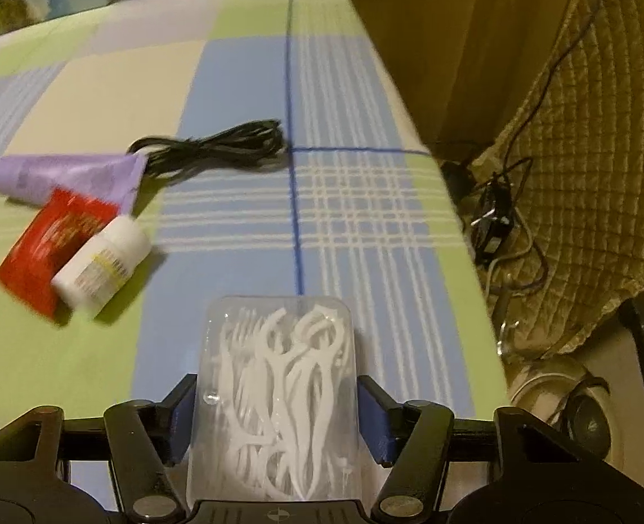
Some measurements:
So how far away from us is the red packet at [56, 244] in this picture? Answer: Close to 0.171 metres.
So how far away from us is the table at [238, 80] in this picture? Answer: Close to 0.301 metres.
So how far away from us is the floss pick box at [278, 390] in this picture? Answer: Close to 0.129 metres.
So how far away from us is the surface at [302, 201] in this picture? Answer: Close to 0.231 metres.
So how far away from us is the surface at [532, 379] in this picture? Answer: Close to 0.339 metres.
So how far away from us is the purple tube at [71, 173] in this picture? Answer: Close to 0.207 metres.
